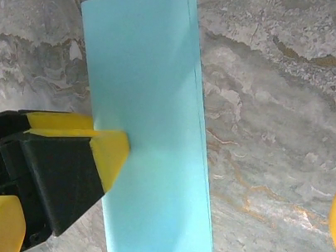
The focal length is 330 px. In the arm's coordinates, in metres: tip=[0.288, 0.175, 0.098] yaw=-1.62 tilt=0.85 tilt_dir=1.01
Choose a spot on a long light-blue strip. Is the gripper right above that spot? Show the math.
Long light-blue strip: pixel (149, 137)
Going straight down, the gripper lands at: (301, 151)
Error right in the image ≈ -0.104 m
Error up in the image ≈ -0.007 m (measured in the arm's xy plane; from this camera angle, the point appears above the landing spot)
Image right, in the arm's axes = (cos(yaw), sin(yaw)) = (cos(-1.62), sin(-1.62)) = (-0.049, -0.999)
Image up, in the arm's axes = (-sin(yaw), cos(yaw)) = (0.999, -0.049)
Move = error right * image right + error up * image up = -0.104 * (-0.049, -0.999) + (-0.007) * (0.999, -0.049) = (-0.002, 0.104) m
Goal = tip + move = (0.288, 0.175) + (-0.002, 0.104) = (0.286, 0.279) m
Length of the move = sqrt((-0.002)^2 + 0.104^2) = 0.104 m
Lined up (within 0.02 m)? 0.104 >= 0.02, so no
